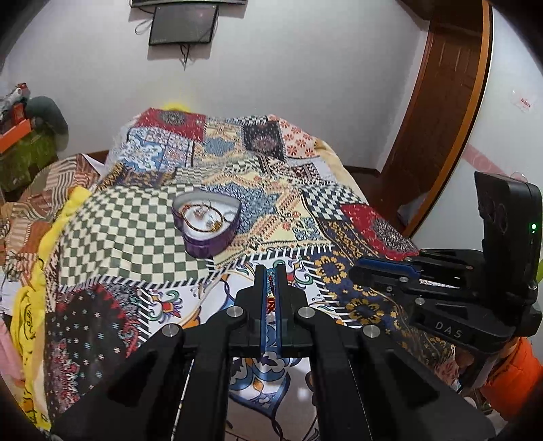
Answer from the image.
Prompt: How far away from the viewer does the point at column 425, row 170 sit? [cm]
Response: 144

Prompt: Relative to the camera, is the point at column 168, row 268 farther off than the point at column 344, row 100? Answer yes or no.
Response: no

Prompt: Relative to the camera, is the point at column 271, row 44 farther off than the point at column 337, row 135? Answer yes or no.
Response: no

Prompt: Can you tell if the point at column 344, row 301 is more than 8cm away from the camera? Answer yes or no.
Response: yes

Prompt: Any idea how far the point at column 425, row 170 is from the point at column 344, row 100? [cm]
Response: 93

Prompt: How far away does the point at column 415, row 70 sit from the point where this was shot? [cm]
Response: 130

